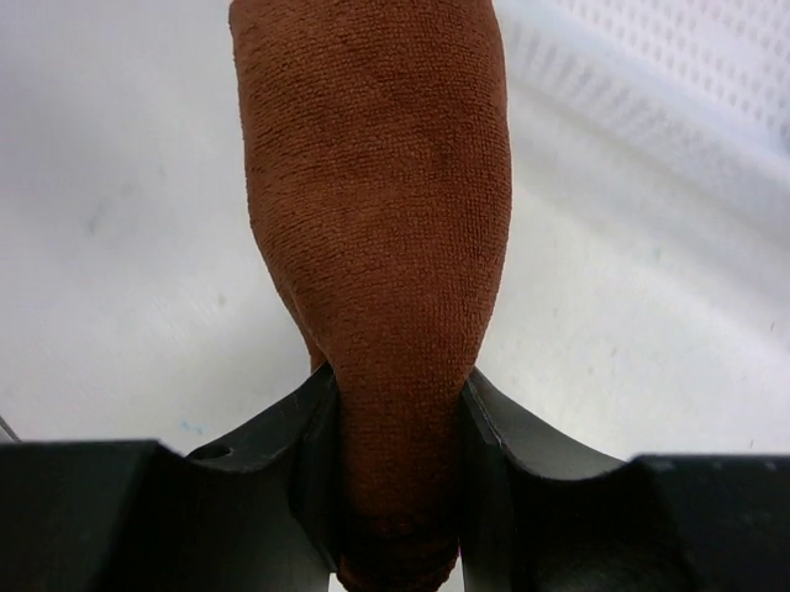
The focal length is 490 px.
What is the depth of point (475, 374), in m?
0.119
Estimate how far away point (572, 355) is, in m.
0.306
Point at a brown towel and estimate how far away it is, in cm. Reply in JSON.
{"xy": [377, 147], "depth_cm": 11.2}
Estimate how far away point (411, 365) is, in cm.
11.0
